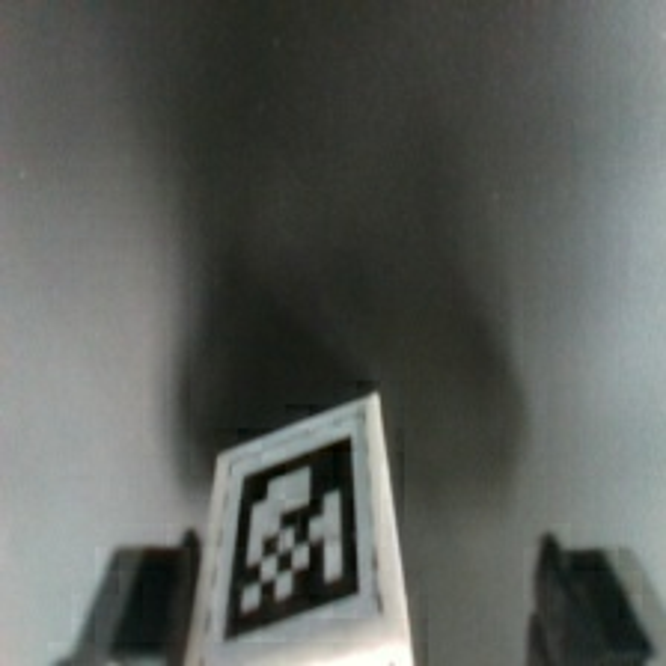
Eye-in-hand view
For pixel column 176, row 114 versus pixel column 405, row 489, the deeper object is pixel column 405, row 489.
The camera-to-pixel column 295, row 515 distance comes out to 0.074 m.
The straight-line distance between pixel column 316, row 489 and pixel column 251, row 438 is 0.017 m.
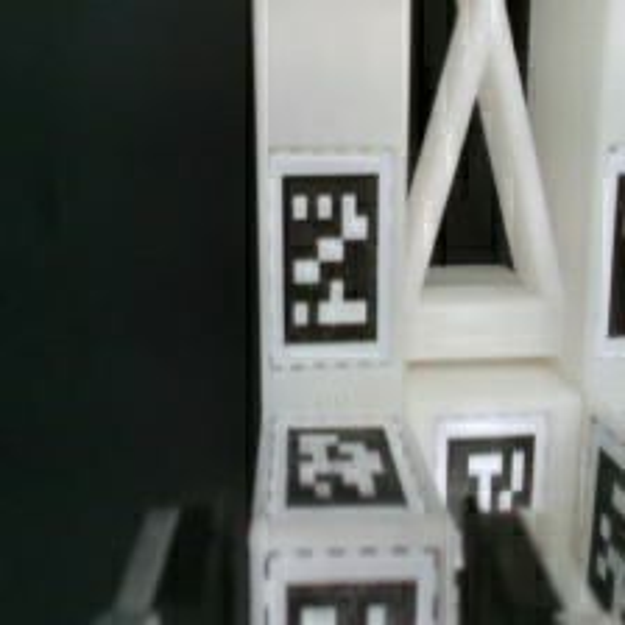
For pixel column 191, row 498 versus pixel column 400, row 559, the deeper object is pixel column 191, row 498.
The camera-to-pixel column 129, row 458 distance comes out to 0.195 m.
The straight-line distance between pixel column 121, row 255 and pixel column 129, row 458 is 0.051 m.
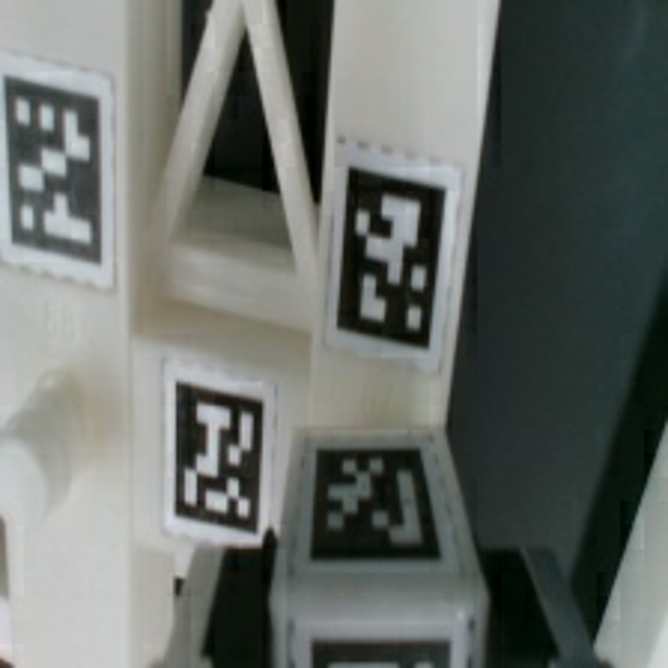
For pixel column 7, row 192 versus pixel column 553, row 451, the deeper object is pixel column 553, row 451.
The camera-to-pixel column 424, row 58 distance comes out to 0.093 m.
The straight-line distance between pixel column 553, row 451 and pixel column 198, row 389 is 0.169 m.
